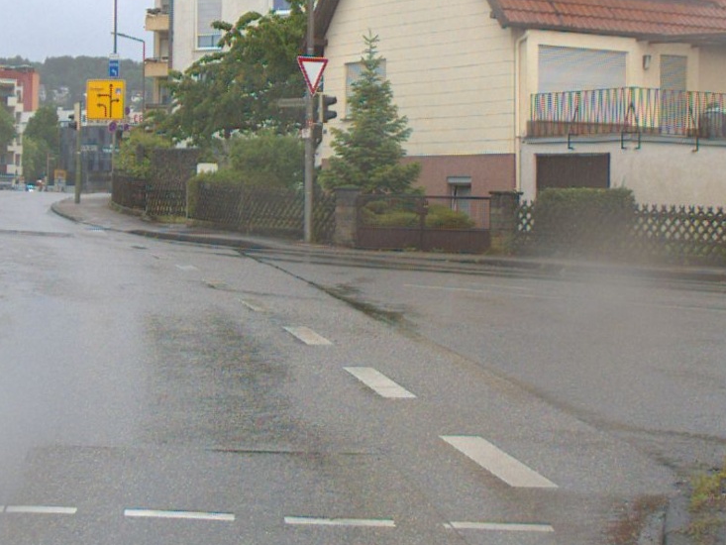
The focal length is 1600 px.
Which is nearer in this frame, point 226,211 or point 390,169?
point 390,169

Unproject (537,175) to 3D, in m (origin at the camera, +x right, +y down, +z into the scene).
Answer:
(3.53, -1.89, 32.93)

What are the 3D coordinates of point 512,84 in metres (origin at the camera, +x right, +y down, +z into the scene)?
(3.07, -3.68, 33.11)

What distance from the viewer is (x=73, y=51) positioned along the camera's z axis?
201 ft

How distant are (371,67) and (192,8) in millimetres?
32906

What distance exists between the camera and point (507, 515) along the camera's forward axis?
24.3ft

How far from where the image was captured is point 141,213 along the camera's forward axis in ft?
130

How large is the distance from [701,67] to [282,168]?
9.50 meters

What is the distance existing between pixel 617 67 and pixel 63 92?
31.6 m

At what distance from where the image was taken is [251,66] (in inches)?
1659

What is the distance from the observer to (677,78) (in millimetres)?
35311

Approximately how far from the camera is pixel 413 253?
28.5 meters

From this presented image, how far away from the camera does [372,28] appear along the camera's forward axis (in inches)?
1464

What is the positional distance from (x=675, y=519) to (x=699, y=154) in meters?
24.8

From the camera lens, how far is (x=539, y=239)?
2953 cm

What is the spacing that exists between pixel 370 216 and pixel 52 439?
2278 cm

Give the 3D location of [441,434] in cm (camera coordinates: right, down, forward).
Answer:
(45, 91, 962)

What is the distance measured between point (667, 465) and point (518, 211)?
67.0 ft

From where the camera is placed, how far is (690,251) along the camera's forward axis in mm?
28103

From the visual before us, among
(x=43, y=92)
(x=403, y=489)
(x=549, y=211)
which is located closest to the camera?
(x=403, y=489)

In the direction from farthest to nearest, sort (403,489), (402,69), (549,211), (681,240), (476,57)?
1. (402,69)
2. (476,57)
3. (549,211)
4. (681,240)
5. (403,489)

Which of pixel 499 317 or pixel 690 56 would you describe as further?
pixel 690 56
